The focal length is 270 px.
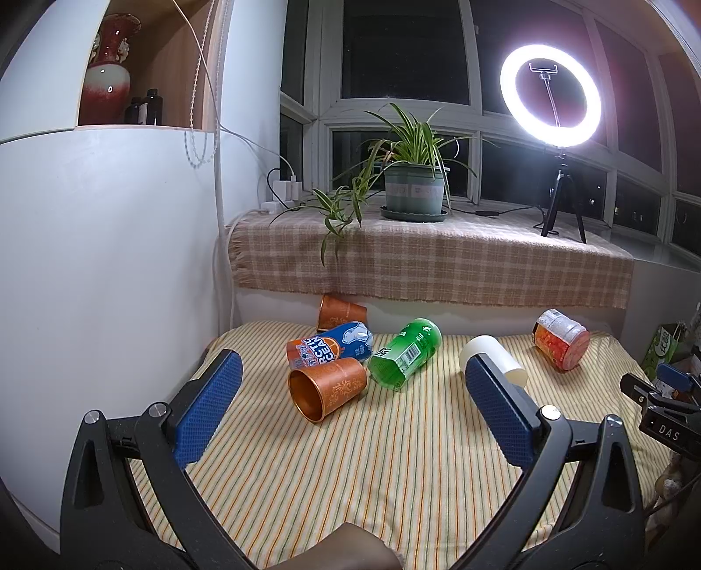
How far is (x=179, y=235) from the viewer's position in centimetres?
38.6

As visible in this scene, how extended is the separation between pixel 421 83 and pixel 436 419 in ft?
4.052

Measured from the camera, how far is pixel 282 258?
0.497m

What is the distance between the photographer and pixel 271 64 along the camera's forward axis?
0.557 m

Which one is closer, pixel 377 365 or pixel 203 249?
pixel 377 365

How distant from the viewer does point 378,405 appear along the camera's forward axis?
12.98 inches

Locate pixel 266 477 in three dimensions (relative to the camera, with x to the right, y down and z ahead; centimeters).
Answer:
(-9.0, 21.2, 21.9)

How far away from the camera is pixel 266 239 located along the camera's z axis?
1.603 feet

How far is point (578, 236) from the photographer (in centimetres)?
48.6

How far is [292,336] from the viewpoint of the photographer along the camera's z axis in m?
0.485

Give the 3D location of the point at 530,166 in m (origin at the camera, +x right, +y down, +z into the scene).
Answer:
(0.853, -0.527, 0.996)

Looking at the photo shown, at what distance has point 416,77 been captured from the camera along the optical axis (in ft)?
3.054

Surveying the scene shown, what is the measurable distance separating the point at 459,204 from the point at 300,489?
1141 mm

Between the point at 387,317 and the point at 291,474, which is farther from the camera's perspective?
the point at 387,317

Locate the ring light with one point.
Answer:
[550, 95]

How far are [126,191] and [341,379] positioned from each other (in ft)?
1.256

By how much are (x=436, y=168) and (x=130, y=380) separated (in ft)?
2.125

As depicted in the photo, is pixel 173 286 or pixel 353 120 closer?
pixel 173 286
